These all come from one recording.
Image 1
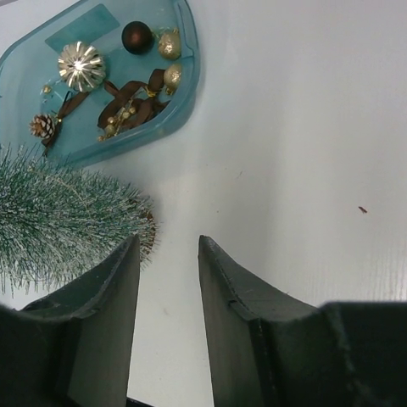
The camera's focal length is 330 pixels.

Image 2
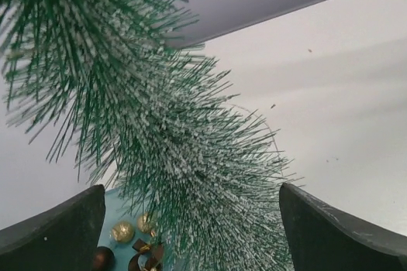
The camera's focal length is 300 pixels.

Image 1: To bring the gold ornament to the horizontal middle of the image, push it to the right.
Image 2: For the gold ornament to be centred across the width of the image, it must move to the right.
